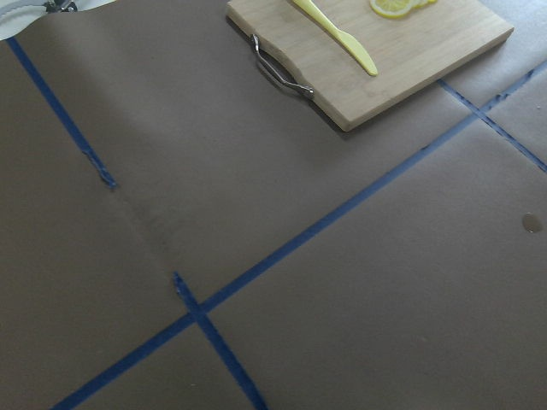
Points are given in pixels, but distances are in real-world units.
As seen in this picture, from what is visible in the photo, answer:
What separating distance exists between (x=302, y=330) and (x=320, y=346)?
0.064 ft

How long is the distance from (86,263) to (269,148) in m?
0.21

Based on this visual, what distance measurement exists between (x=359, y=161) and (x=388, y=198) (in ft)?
0.17

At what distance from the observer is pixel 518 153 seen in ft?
1.51

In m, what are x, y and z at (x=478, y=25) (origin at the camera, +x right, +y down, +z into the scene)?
(0.281, -0.251, 0.544)

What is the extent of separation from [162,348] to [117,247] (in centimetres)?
9.8

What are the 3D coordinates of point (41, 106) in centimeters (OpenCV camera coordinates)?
(-24.3, -10.6, 41.4)

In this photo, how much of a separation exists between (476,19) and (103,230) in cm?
55.3

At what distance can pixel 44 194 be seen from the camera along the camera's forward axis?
0.37m

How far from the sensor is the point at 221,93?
0.45 meters

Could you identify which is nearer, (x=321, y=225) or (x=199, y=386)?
(x=199, y=386)

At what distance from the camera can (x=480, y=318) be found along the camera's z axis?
0.36 meters

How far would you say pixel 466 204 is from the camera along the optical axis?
1.365 ft

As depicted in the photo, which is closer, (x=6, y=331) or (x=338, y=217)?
(x=6, y=331)

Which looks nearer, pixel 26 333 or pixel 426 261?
pixel 26 333

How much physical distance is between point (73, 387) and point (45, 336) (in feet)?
0.15

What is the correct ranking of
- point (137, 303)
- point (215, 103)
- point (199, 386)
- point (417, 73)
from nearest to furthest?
1. point (199, 386)
2. point (137, 303)
3. point (215, 103)
4. point (417, 73)

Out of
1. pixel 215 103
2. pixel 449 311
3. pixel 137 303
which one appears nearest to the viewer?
pixel 137 303

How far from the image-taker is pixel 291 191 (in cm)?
39.9

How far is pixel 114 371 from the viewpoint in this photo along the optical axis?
301 millimetres

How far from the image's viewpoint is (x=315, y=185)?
1.332 feet

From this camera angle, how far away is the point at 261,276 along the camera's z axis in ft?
1.16

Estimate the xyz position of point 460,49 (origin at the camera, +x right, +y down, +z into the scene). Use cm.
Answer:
(24.2, -20.5, 51.5)
